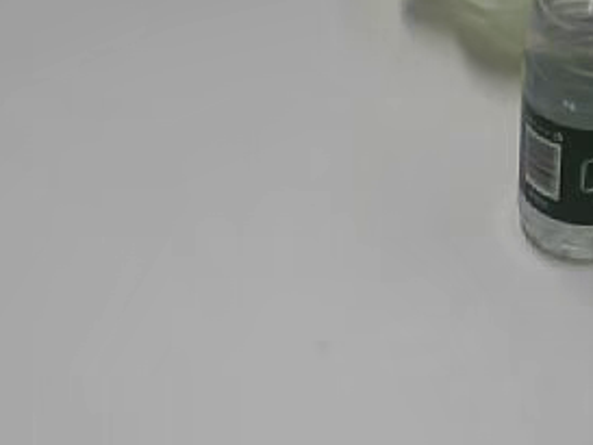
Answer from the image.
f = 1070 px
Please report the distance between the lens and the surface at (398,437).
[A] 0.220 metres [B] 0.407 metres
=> B
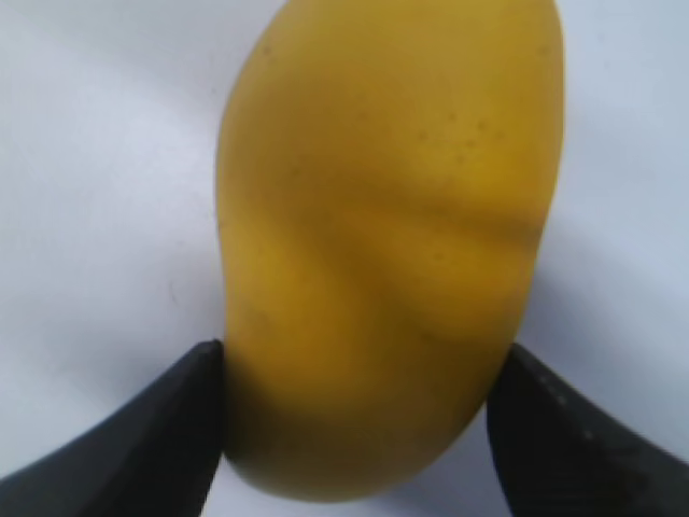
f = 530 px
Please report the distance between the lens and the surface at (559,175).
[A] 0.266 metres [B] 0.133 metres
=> B
